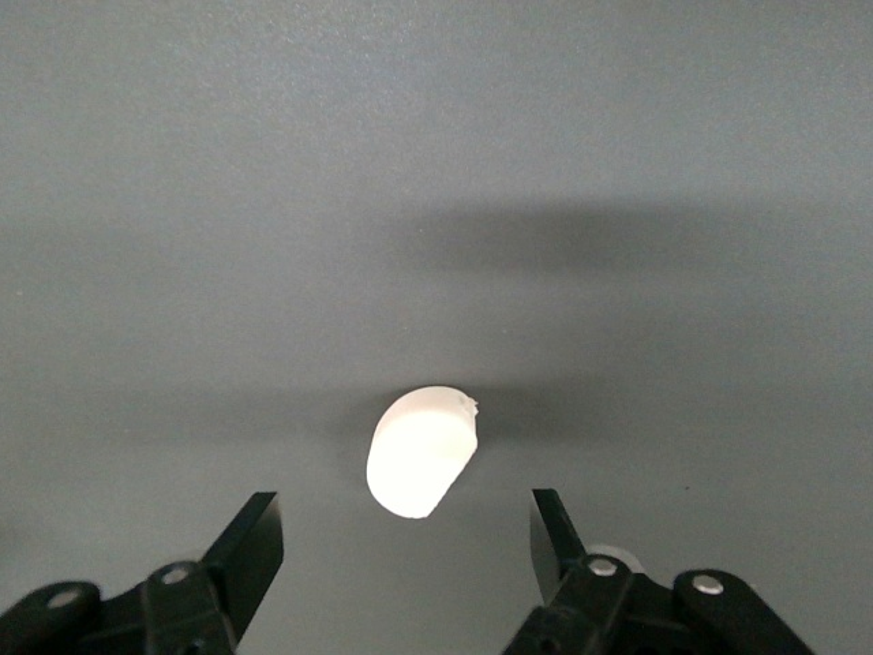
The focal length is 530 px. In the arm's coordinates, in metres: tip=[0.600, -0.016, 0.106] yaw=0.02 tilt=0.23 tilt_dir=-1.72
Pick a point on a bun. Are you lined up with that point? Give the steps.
Bun: pixel (423, 450)
Spot straight below the gripper: (426, 399)
Gap right in the image ≈ -0.001 m
Gap up in the image ≈ -0.020 m
Image right, in the arm's axes = (cos(yaw), sin(yaw)) = (cos(0.02), sin(0.02)) = (1.000, 0.020)
Image up, in the arm's axes = (-sin(yaw), cos(yaw)) = (-0.020, 1.000)
Move = gap right * image right + gap up * image up = -0.001 * (1.000, 0.020) + (-0.020) * (-0.020, 1.000) = (-0.001, -0.020) m
Goal = tip + move = (0.600, -0.016) + (-0.001, -0.020) = (0.599, -0.036) m
Length of the move = sqrt((-0.001)^2 + (-0.020)^2) = 0.02002 m
Lined up (within 0.02 m)? 0.02002 >= 0.02, so no
